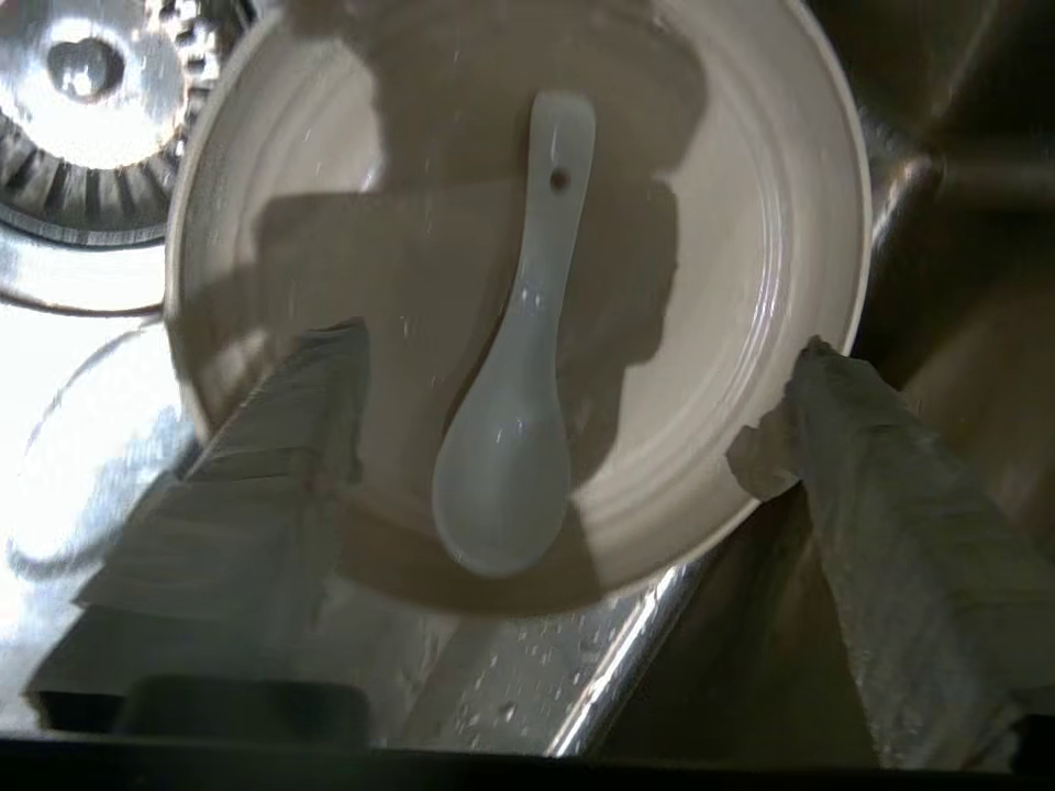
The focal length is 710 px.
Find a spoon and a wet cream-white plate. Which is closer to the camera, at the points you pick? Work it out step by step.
Spoon: pixel (502, 459), depth ≈ 21.7 cm
Wet cream-white plate: pixel (346, 218), depth ≈ 18.7 cm
Depths: 18.7 < 21.7
Closer to the camera: wet cream-white plate
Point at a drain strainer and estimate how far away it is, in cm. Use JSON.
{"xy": [43, 91], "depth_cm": 16.7}
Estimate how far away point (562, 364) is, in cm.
21.7
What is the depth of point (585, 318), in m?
0.216
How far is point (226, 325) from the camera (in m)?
0.180
